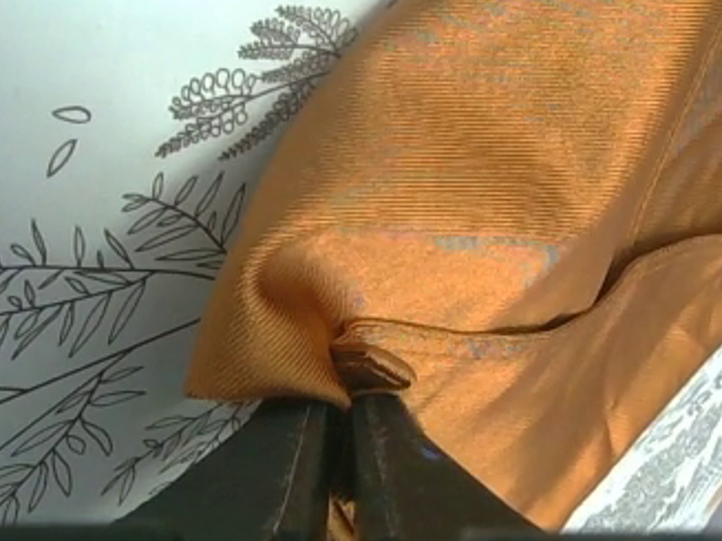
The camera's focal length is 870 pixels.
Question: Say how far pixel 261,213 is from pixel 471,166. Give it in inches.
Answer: About 1.7in apart.

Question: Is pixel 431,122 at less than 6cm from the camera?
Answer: nope

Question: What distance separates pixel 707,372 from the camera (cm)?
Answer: It's roughly 38.9cm from the lens.

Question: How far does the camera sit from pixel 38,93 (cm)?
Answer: It's about 9.6cm away.

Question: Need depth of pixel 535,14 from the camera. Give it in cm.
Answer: About 14.2cm from the camera.

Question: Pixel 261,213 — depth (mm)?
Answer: Depth: 123mm.

